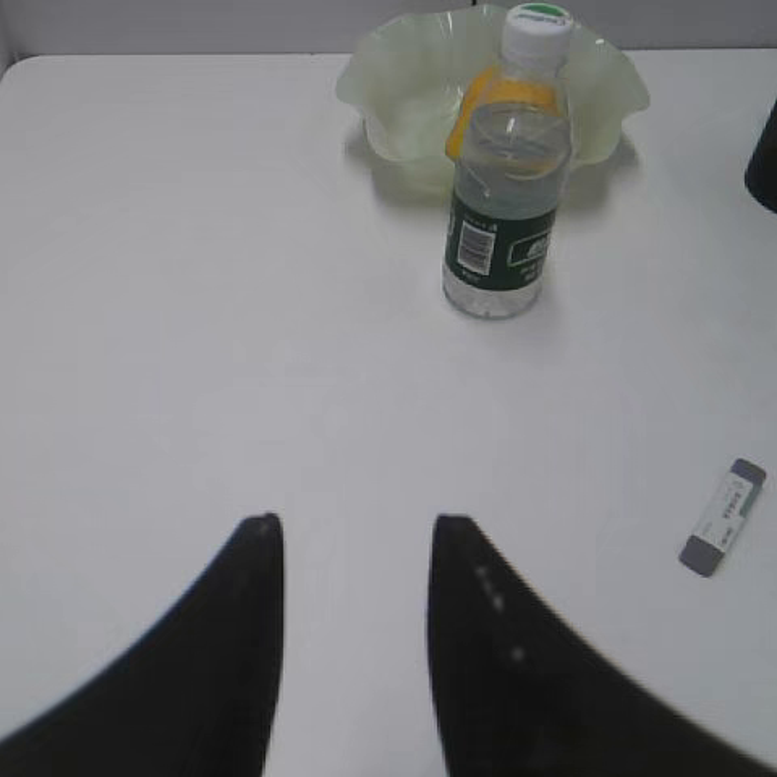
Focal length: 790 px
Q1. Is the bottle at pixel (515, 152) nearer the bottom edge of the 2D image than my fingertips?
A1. No.

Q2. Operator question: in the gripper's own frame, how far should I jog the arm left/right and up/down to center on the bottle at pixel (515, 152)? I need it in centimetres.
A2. It's 8.4 centimetres right and 3.0 centimetres up in the gripper's frame.

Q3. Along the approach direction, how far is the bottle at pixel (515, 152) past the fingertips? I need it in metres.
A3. Something like 0.307 metres.

